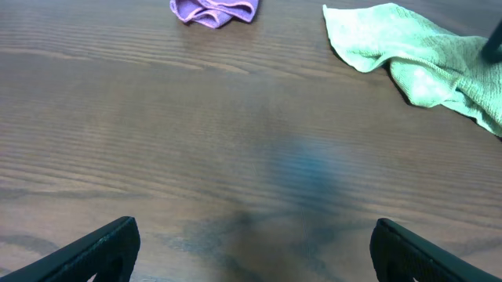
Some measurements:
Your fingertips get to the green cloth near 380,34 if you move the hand 7 in to the right, 2 in up and 13 in forward.
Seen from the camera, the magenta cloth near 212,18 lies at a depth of 15 in.
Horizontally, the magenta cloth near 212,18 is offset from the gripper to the left.
